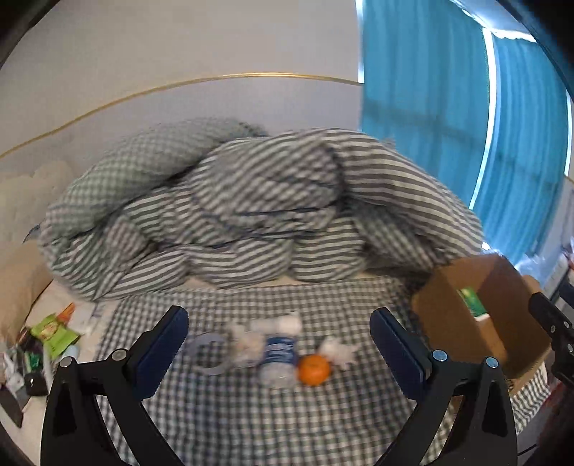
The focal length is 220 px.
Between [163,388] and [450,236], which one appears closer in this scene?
[163,388]

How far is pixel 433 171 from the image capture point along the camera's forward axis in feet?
4.839

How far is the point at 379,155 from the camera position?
344 mm

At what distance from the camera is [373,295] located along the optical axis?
48.9 centimetres

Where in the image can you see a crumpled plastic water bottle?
(278, 357)

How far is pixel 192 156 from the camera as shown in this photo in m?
0.447

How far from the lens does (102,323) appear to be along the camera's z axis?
0.398 meters

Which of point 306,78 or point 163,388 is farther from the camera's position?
point 306,78

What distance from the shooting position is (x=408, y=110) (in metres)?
1.142

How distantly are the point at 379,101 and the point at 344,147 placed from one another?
1199 millimetres

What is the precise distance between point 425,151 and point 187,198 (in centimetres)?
174.5

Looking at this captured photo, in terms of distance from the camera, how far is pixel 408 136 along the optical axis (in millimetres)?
1264

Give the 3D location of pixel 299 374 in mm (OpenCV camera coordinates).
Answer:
(34, 214, 321)

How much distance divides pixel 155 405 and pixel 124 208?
40.6 centimetres

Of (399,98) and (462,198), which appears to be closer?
(399,98)

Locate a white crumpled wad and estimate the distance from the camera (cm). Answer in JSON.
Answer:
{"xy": [339, 351], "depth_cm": 35.0}

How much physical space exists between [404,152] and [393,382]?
1.568 metres

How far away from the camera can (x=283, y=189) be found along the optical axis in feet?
1.368

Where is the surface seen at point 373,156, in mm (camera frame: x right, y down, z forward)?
(171, -159, 349)

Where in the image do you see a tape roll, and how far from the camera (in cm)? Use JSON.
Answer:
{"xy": [210, 353], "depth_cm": 37.0}
